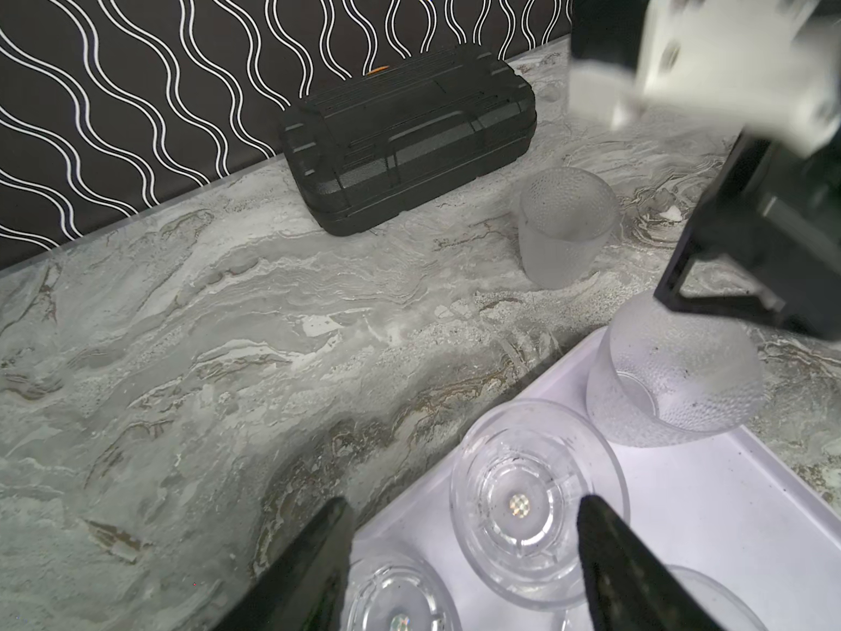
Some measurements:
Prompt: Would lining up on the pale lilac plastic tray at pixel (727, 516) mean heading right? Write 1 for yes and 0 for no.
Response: 1

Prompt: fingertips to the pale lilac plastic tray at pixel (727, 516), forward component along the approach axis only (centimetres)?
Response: Approximately 9.4 cm.

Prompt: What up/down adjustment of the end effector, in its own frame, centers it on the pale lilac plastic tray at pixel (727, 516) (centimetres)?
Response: 13.5 cm down.

